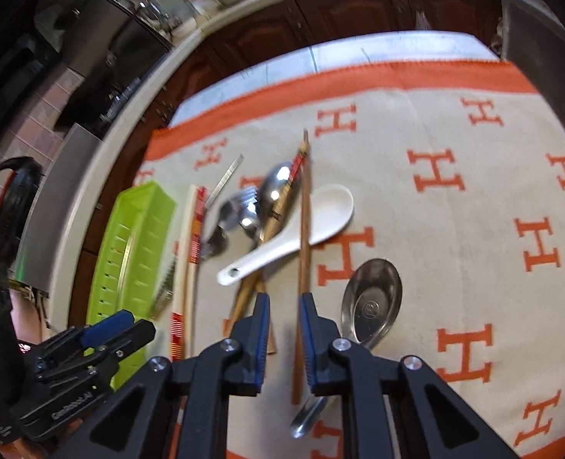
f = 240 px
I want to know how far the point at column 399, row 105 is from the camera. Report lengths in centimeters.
20.4 cm
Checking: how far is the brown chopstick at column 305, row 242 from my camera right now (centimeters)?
17.6 cm
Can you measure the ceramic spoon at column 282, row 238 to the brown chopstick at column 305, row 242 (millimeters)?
20 mm
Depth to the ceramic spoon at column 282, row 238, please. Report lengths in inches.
7.3 in
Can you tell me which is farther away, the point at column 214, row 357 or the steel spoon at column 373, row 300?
the steel spoon at column 373, row 300
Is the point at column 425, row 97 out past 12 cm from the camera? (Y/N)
Y
